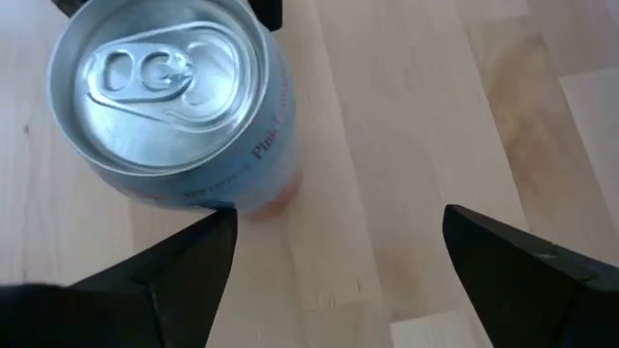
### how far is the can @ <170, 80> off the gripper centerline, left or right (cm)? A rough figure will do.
5 centimeters left

